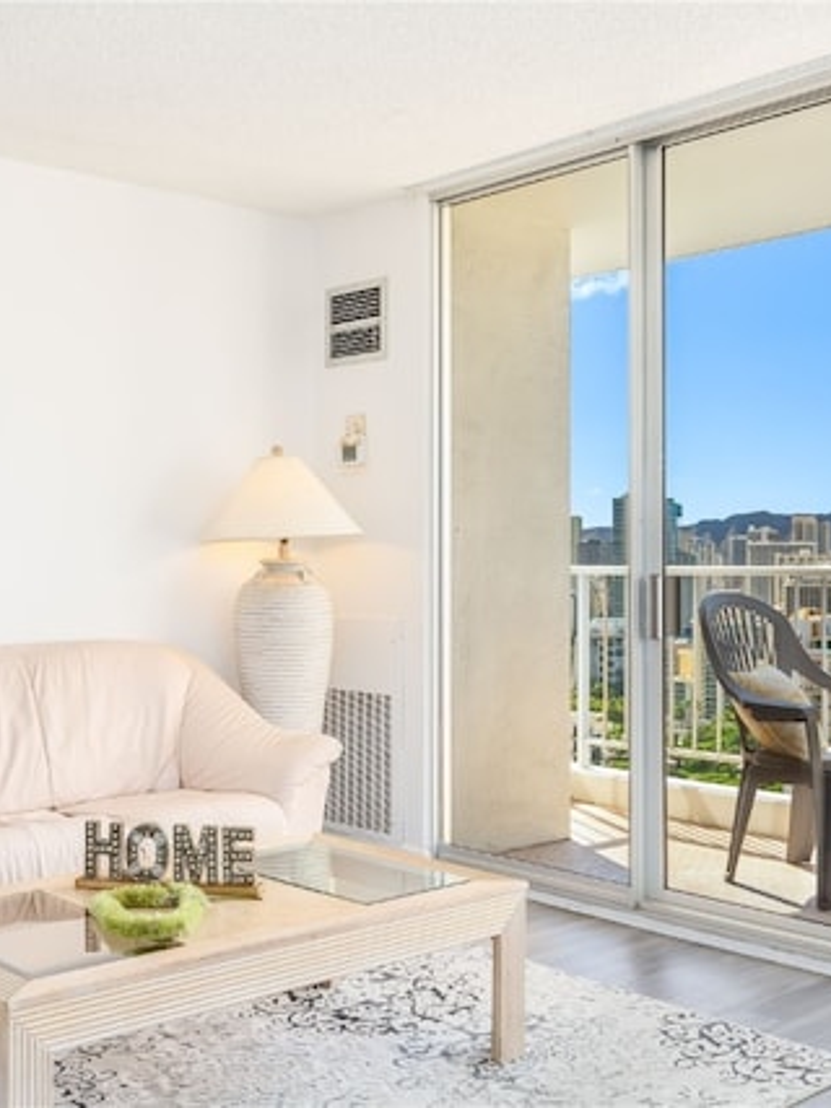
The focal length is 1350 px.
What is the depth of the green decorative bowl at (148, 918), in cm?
246.8
